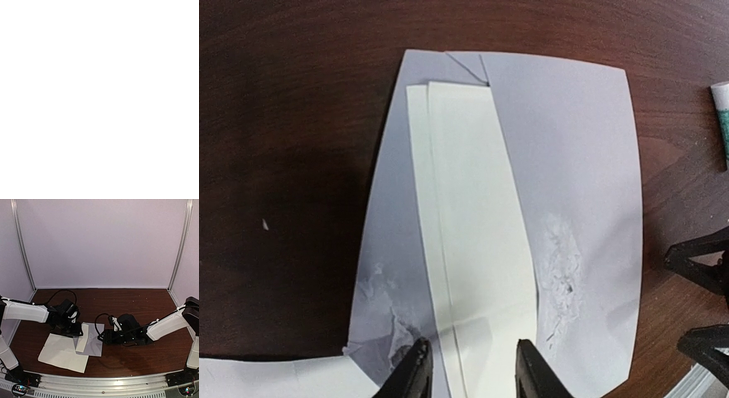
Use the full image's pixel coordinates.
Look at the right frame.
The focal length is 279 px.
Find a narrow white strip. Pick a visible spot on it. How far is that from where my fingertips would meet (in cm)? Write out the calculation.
Where the fingertips would meet: at (474, 352), depth ≈ 9.3 cm
Narrow white strip: at (472, 215), depth ≈ 11.3 cm
Forward = object depth - fingertip depth = 11.3 - 9.3 = 2.0 cm
Right of the fingertips ≈ -0.1 cm
Down from the fingertips ≈ -5.0 cm
Distance = sqrt(forward^2 + right^2 + down^2) = sqrt(2.0^2 + (-0.1)^2 + (-5.0)^2) = 5.4 cm
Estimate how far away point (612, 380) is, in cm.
16.4
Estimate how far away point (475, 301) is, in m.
0.12
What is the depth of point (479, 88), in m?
0.11
